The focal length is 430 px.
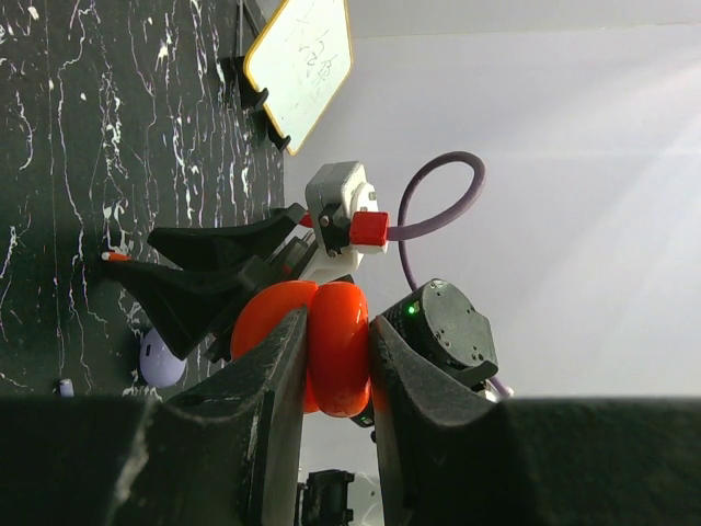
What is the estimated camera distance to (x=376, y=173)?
849mm

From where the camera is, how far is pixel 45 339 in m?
0.234

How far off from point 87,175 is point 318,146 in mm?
627

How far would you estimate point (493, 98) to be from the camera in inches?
32.32

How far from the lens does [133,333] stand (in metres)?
0.318

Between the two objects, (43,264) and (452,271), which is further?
(452,271)

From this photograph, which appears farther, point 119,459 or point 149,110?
point 149,110

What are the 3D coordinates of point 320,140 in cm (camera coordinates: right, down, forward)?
(-4.5, -25.0, 85.9)

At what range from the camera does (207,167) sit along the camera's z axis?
46.4cm

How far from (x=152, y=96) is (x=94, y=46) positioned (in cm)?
7.3

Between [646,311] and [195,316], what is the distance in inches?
33.54

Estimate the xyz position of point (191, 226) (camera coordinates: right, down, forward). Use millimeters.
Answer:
(-148, -39, 420)

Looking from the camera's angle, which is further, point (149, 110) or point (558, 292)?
point (558, 292)

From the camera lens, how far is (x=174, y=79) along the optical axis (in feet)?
1.289

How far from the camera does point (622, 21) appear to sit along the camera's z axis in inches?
30.90

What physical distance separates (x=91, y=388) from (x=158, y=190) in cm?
16.6

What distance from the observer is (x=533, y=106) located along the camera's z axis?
32.01 inches
